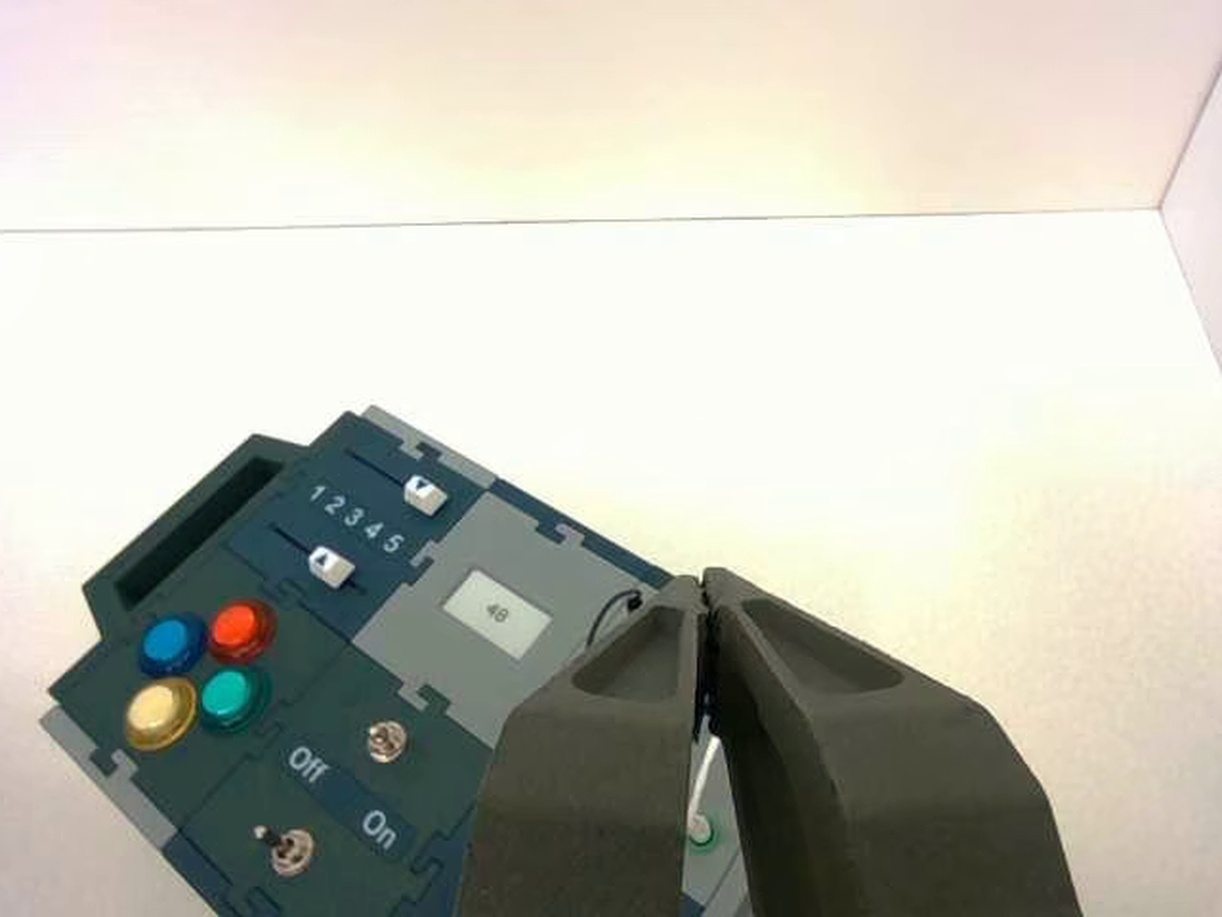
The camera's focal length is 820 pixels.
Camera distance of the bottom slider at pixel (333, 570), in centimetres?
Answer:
39 centimetres
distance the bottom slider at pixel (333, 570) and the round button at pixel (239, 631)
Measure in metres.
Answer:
0.05 metres
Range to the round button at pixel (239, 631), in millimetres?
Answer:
381 millimetres
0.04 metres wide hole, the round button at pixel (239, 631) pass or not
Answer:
yes
